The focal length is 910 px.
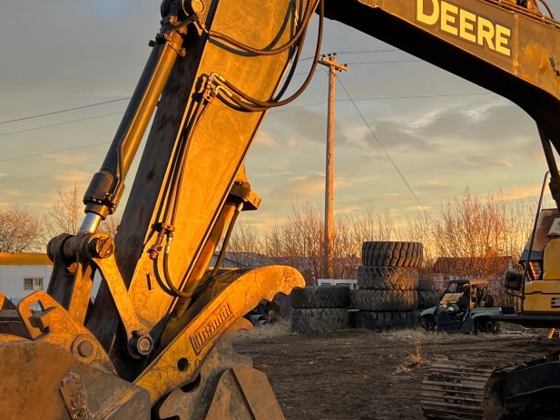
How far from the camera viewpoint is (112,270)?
423 cm

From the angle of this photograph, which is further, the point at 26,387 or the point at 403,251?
the point at 403,251

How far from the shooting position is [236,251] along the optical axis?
41008 mm

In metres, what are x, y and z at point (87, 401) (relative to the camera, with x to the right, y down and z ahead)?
(-0.78, 0.78, 3.72)

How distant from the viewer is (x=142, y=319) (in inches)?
172

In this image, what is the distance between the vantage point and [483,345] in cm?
1723

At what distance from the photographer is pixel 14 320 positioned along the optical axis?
12.7ft

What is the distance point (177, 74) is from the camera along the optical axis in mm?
4841

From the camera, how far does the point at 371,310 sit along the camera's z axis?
23582mm

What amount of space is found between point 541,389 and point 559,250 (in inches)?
58.1

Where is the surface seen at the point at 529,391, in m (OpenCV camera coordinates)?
(2.39, 1.73, 8.54)

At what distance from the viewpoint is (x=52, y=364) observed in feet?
11.8

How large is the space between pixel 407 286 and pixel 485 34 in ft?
56.4

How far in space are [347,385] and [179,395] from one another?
28.3 feet

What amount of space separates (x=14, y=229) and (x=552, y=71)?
49599mm

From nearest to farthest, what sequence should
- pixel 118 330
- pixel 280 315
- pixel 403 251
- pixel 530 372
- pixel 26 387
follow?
pixel 26 387
pixel 118 330
pixel 530 372
pixel 403 251
pixel 280 315

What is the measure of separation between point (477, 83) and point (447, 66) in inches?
19.0

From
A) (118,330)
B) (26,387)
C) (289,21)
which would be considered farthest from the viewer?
(289,21)

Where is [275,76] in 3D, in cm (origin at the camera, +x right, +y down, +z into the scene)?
(-2, -75, 515)

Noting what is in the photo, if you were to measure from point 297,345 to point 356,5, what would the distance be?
1495 cm

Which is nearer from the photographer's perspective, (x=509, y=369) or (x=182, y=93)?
(x=182, y=93)

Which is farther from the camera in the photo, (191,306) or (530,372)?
(530,372)

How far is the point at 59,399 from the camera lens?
361cm
